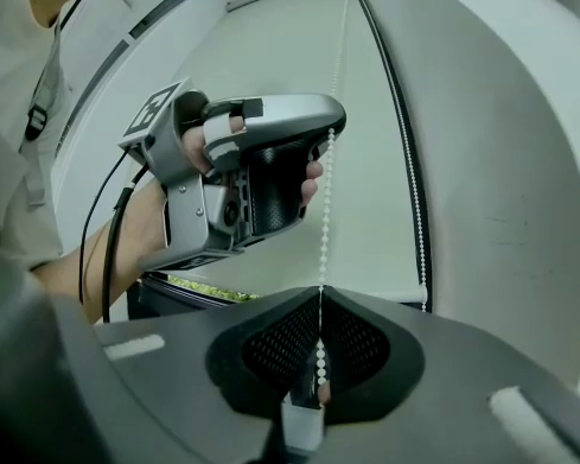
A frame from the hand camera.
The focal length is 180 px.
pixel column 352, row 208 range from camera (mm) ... 272
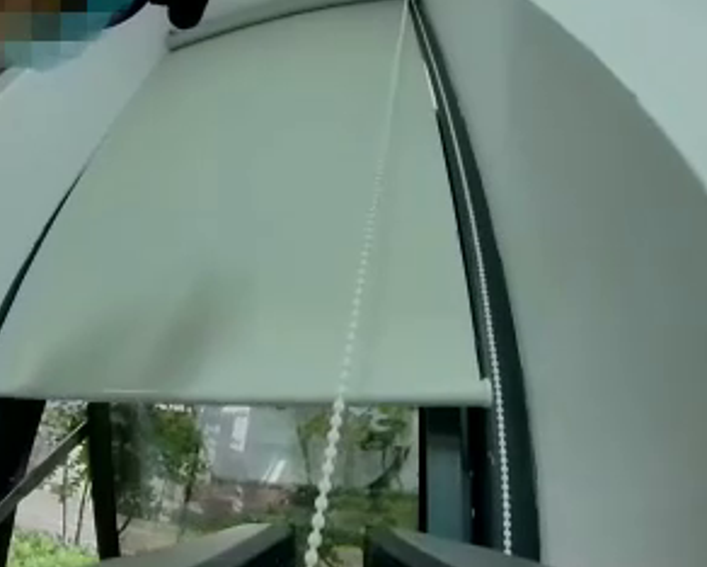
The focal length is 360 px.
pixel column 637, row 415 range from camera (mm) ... 122
